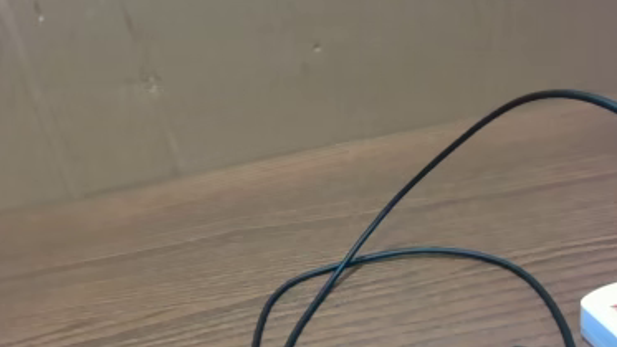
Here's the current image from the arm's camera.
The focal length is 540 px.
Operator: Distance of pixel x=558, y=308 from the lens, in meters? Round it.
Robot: It's about 0.35 m away.
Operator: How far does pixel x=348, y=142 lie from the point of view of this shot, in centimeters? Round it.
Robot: Roughly 63 cm.
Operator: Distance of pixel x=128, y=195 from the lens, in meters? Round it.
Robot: Estimated at 0.63 m.
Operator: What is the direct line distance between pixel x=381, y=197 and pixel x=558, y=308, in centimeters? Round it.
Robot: About 19 cm apart.
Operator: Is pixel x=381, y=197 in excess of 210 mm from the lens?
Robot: yes
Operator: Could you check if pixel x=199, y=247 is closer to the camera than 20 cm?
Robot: no
